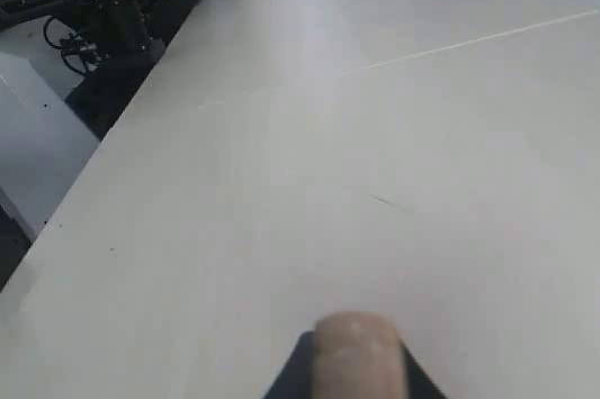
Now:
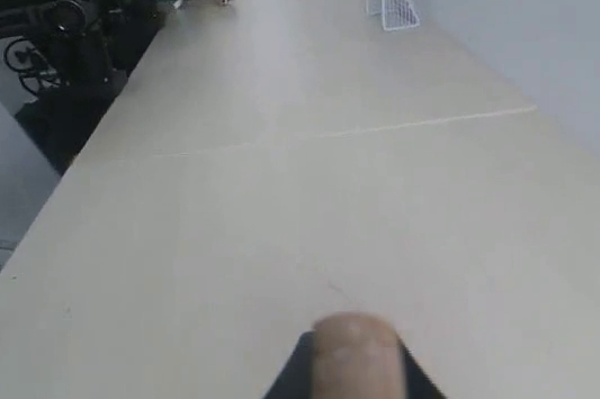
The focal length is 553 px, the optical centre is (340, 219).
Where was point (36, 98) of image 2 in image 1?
[82, 78]
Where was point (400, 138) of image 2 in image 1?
[446, 60]
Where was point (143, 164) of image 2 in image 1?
[181, 117]
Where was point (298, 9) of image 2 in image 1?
out of view
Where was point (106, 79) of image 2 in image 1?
[143, 47]
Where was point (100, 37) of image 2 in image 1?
[133, 5]
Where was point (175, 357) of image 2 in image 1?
[218, 283]
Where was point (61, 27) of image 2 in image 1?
out of view
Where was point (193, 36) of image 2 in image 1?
[227, 3]
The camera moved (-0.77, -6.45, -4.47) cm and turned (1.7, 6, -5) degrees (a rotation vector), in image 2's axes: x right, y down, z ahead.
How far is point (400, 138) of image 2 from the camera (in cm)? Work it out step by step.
Same point in image 1: (446, 60)
Lens distortion: small
With the camera's turn undone = (446, 60) rotated by (-1.7, -6, 5) degrees = (399, 87)
Disparity in y = 87 - 138 = -51 px
Pixels from centre = 87 - 219 = -132 px
Depth = (focal length * move down - pixels from centre * move ahead) / disparity = (553 * (-6.45) - (-132) * (-4.47)) / (-51) = (-3566.85 - 590.04) / (-51) = -4156.89 / (-51) = 81.5 cm
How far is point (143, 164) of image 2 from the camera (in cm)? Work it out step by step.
Same point in image 1: (181, 117)
Lens distortion: small
With the camera's turn undone = (181, 117) rotated by (-1.7, -6, 5) degrees = (127, 114)
Disparity in y = 114 - 164 = -50 px
Pixels from centre = 114 - 219 = -105 px
Depth = (focal length * move down - pixels from centre * move ahead) / disparity = (553 * (-6.45) - (-105) * (-4.47)) / (-50) = (-3566.85 - 469.35) / (-50) = -4036.2 / (-50) = 80.7 cm
